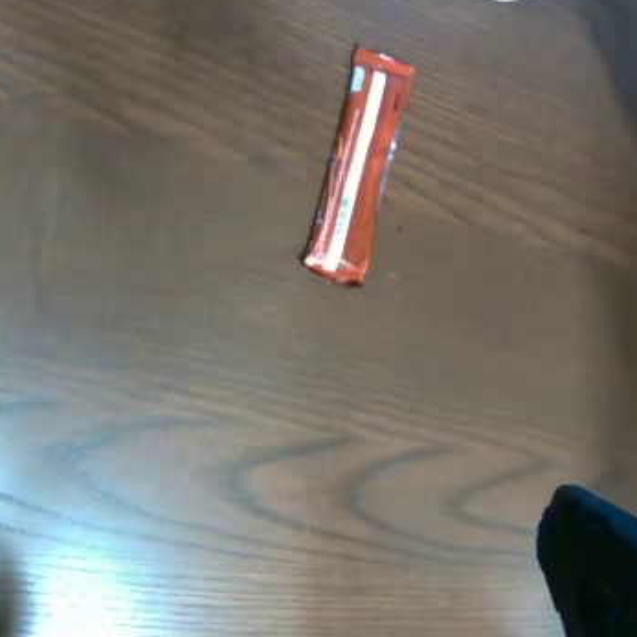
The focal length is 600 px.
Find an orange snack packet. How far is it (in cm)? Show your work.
Pixel: (340, 250)
Endpoints: (332, 277), (387, 58)
Size in pixels = sqrt((387 - 332)**2 + (277 - 58)**2) = 226 px
Physical size ~ 17.4 cm
Depth = focal length * physical size / size in pixels = 600 * 17.4 / 226 = 46.2 cm
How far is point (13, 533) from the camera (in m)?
0.379
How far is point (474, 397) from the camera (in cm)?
48.8
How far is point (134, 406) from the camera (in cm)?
40.1
